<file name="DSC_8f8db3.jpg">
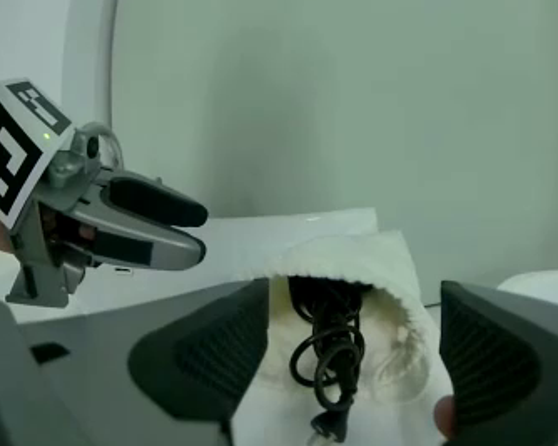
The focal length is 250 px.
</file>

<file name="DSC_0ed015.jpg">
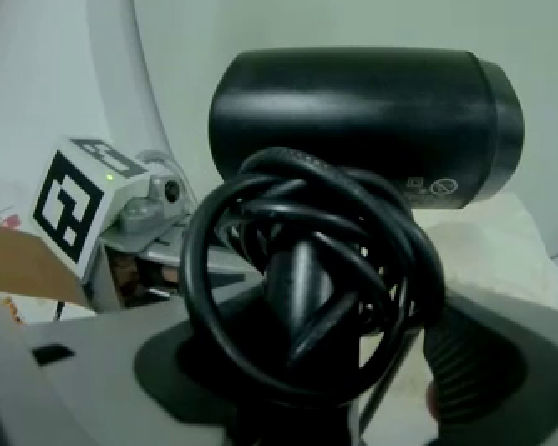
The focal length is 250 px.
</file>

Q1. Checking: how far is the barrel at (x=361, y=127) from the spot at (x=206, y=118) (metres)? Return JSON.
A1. {"estimate_m": 0.653}

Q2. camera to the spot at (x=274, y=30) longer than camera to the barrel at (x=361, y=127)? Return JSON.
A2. {"estimate": true}

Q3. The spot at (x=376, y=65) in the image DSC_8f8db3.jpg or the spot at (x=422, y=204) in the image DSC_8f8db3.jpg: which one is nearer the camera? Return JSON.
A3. {"estimate": "spot at (x=376, y=65) in the image DSC_8f8db3.jpg"}

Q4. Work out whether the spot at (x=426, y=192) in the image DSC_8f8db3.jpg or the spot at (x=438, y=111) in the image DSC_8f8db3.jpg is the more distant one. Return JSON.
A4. {"estimate": "spot at (x=426, y=192) in the image DSC_8f8db3.jpg"}

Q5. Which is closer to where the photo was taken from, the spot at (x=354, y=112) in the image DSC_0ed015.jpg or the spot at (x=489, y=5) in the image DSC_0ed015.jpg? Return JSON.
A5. {"estimate": "spot at (x=354, y=112) in the image DSC_0ed015.jpg"}

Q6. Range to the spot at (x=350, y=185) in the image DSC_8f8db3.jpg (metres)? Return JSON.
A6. {"estimate_m": 0.625}

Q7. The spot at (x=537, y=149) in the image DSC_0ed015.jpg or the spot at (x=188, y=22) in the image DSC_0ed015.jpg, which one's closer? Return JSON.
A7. {"estimate": "spot at (x=537, y=149) in the image DSC_0ed015.jpg"}

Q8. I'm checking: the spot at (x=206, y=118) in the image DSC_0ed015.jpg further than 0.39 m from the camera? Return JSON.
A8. {"estimate": true}

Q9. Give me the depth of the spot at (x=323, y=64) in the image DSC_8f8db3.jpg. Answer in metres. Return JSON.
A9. {"estimate_m": 0.535}

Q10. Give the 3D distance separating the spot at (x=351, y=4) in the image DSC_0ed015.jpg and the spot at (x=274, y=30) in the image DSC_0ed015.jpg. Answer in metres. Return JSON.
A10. {"estimate_m": 0.190}

